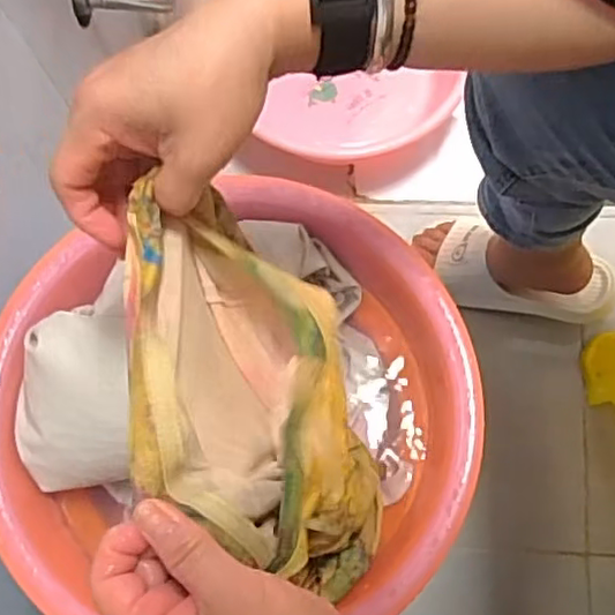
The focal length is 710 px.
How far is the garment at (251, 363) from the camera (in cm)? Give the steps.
Edge pixels: (140, 180), (337, 600)
True span ≈ 26.3 cm
Apparent span = sqrt((337 - 140)^2 + (600 - 180)^2) = 464 px
Depth = focal length * true span / apparent span = 710 * 26.3 / 464 = 40.2 cm
